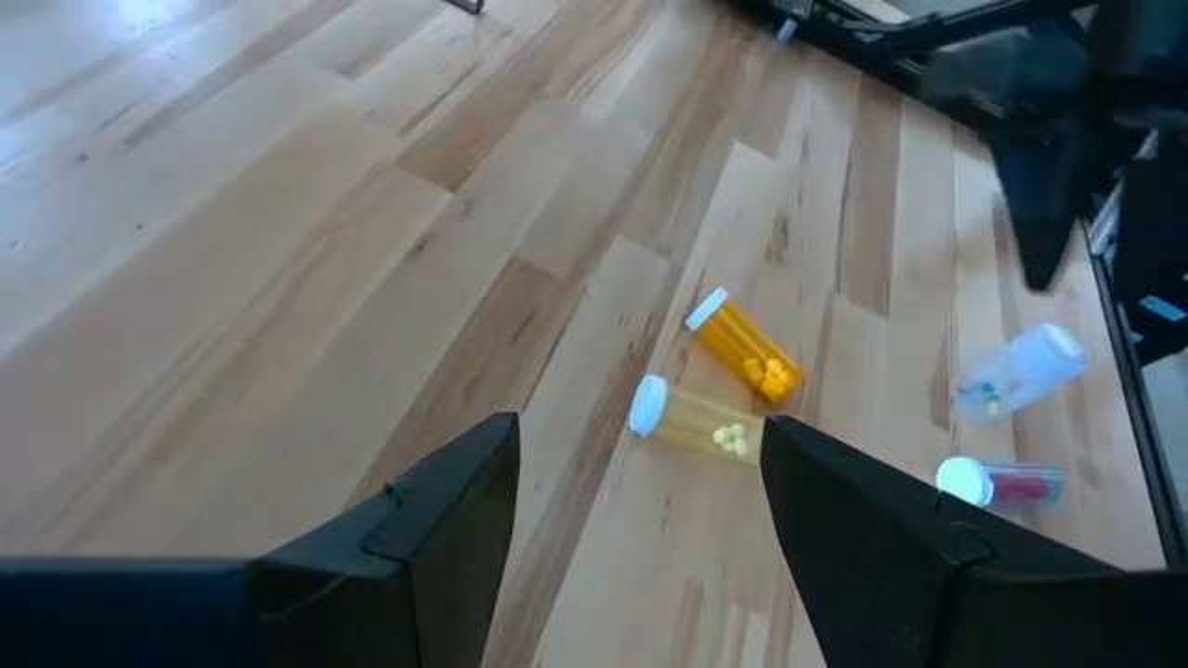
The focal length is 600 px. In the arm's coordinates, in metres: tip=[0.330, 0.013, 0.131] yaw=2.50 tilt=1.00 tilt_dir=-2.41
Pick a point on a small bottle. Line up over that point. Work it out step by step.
Small bottle: pixel (1016, 377)
Spot straight below the gripper: (512, 607)
Offset right in the image: about 0.261 m
Offset up in the image: about 0.124 m
Image right, in the arm's axes = (cos(yaw), sin(yaw)) = (cos(2.50), sin(2.50)) = (-0.801, 0.598)
Image up, in the arm's axes = (-sin(yaw), cos(yaw)) = (-0.598, -0.801)
Move = offset right * image right + offset up * image up = 0.261 * (-0.801, 0.598) + 0.124 * (-0.598, -0.801) = (-0.283, 0.057) m
Goal = tip + move = (0.330, 0.013) + (-0.283, 0.057) = (0.047, 0.070) m
Distance to move = sqrt((-0.283)^2 + 0.057^2) = 0.289 m
Lined up before the move (within 0.02 m)? 0.289 >= 0.02, so no
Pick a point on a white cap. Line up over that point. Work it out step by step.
White cap: pixel (650, 399)
Spot straight below the gripper: (512, 607)
Offset right in the image: about 0.050 m
Offset up in the image: about 0.084 m
Image right, in the arm's axes = (cos(yaw), sin(yaw)) = (cos(2.50), sin(2.50)) = (-0.801, 0.598)
Image up, in the arm's axes = (-sin(yaw), cos(yaw)) = (-0.598, -0.801)
Move = offset right * image right + offset up * image up = 0.050 * (-0.801, 0.598) + 0.084 * (-0.598, -0.801) = (-0.090, -0.037) m
Goal = tip + move = (0.330, 0.013) + (-0.090, -0.037) = (0.240, -0.024) m
Distance to move = sqrt((-0.090)^2 + (-0.037)^2) = 0.097 m
Lined up before the move (within 0.02 m)? 0.097 >= 0.02, so no
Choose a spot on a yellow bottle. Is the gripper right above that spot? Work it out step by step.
Yellow bottle: pixel (719, 323)
Spot straight below the gripper: (512, 607)
Offset right in the image: about 0.091 m
Offset up in the image: about 0.137 m
Image right, in the arm's axes = (cos(yaw), sin(yaw)) = (cos(2.50), sin(2.50)) = (-0.801, 0.598)
Image up, in the arm's axes = (-sin(yaw), cos(yaw)) = (-0.598, -0.801)
Move = offset right * image right + offset up * image up = 0.091 * (-0.801, 0.598) + 0.137 * (-0.598, -0.801) = (-0.155, -0.055) m
Goal = tip + move = (0.330, 0.013) + (-0.155, -0.055) = (0.175, -0.042) m
Distance to move = sqrt((-0.155)^2 + (-0.055)^2) = 0.164 m
Lined up (within 0.02 m)? 0.164 >= 0.02, so no
